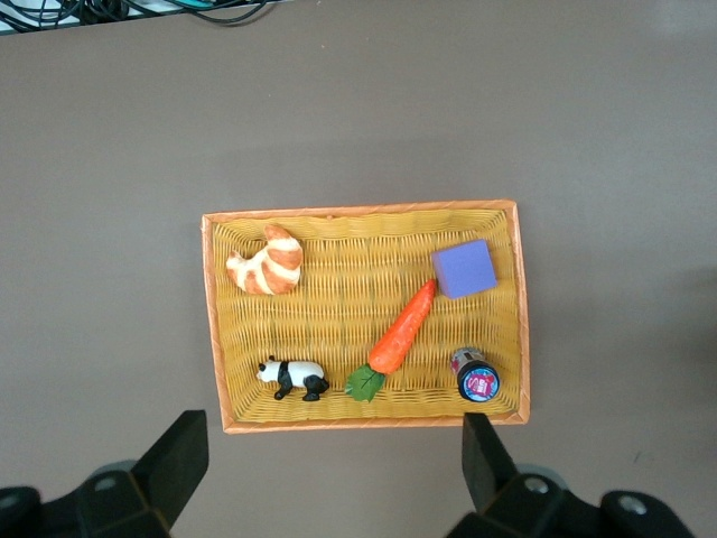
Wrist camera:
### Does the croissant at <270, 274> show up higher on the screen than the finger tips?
Yes.

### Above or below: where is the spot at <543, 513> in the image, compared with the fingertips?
In the image, the spot at <543, 513> is below the fingertips.

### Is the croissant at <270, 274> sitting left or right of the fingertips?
Confirmed: left.

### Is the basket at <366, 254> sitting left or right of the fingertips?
Confirmed: right.

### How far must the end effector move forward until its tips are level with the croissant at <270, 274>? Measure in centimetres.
About 40.0 centimetres, forward only.

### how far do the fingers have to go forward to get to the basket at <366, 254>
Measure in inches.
I'd say 17.5 inches.

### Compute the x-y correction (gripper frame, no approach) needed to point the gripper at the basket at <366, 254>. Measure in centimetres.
The gripper should go 1.6 centimetres right and 4.9 centimetres up.

